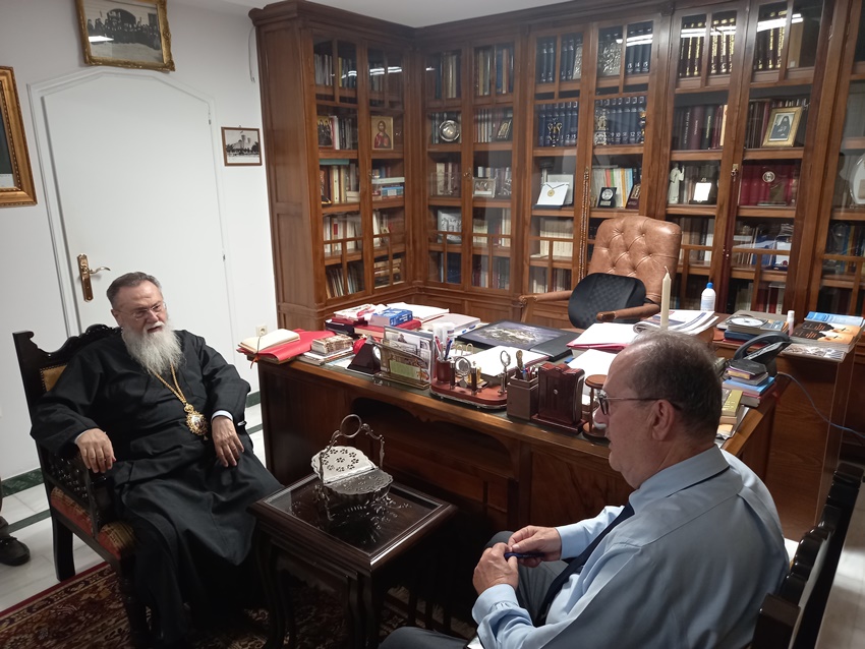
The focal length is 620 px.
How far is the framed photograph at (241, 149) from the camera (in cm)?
385.1
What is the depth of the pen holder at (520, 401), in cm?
197.4
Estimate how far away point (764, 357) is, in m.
2.290
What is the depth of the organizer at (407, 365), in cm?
231.9
